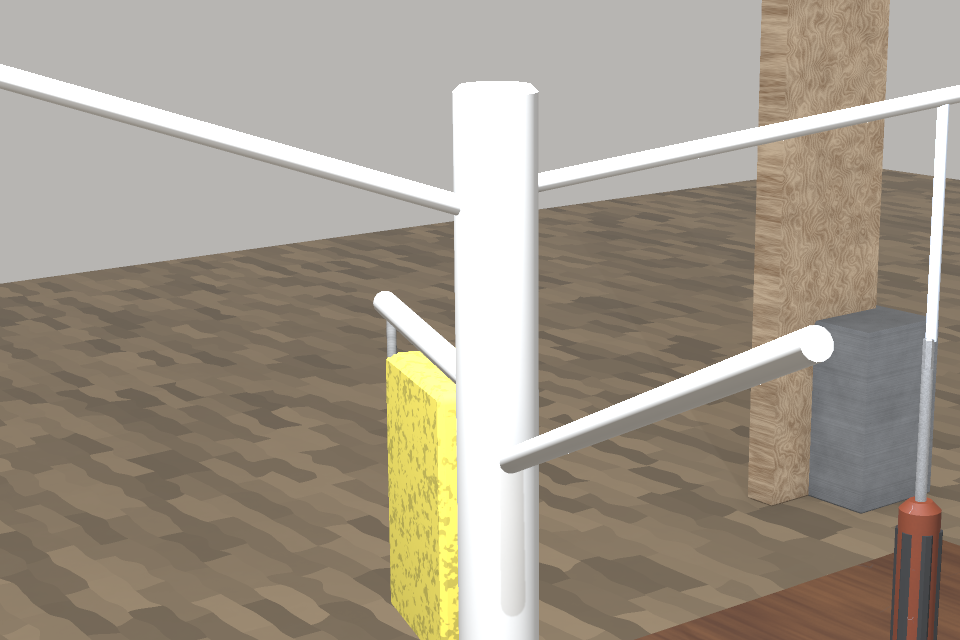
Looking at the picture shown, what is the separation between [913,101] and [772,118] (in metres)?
2.187

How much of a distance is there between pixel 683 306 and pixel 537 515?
374.2 centimetres

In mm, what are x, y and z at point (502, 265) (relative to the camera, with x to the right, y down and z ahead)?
(6, -16, 499)

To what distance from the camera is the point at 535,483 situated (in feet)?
1.712

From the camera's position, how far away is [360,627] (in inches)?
93.08

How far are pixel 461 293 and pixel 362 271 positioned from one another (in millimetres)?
4182

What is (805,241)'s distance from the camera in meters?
2.754

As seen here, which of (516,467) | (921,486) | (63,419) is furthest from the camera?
(63,419)

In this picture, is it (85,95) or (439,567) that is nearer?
(85,95)

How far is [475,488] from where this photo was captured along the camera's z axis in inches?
20.35

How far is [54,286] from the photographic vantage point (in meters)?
4.522

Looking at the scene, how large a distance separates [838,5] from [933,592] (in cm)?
223.5

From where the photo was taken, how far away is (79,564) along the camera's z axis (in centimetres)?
260.0

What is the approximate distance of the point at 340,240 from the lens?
5.114m

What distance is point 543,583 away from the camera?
2512mm

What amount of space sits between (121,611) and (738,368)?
7.118ft

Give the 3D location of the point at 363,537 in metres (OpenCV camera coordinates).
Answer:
(-0.180, 0.336, 2.702)

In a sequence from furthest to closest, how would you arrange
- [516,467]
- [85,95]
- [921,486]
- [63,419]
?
[63,419] → [921,486] → [516,467] → [85,95]

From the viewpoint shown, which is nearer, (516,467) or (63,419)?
(516,467)

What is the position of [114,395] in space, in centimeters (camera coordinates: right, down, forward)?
(-73.1, 15.1, 350.3)

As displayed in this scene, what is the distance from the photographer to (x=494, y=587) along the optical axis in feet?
1.712

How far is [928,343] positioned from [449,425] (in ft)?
0.516

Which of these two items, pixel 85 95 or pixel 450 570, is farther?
pixel 450 570
